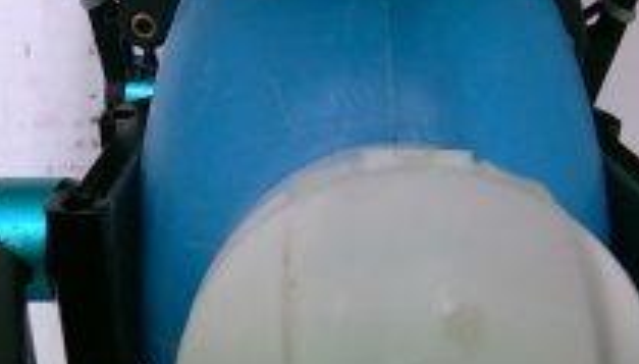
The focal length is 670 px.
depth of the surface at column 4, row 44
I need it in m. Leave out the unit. 0.284
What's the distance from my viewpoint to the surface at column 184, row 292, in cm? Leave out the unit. 7.9
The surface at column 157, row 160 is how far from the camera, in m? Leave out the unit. 0.084
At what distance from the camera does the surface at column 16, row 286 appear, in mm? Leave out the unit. 71
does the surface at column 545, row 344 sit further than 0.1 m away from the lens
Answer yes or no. No
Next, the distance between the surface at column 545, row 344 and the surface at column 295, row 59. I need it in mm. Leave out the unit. 40
